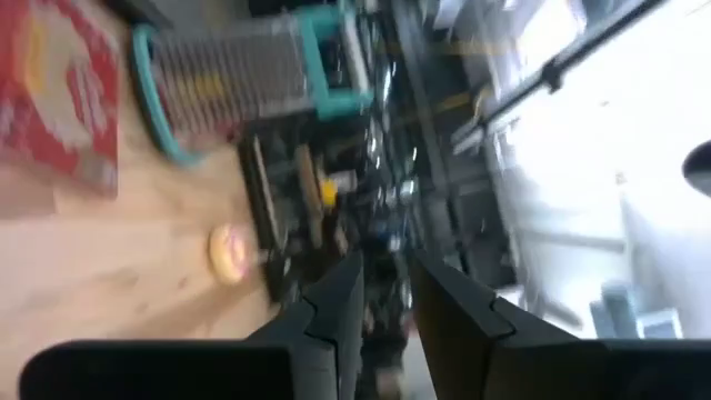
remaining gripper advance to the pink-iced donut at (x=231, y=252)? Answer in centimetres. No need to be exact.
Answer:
about 36 centimetres
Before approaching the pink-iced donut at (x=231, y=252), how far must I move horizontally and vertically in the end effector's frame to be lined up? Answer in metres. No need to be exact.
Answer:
left: 0.19 metres, down: 0.19 metres
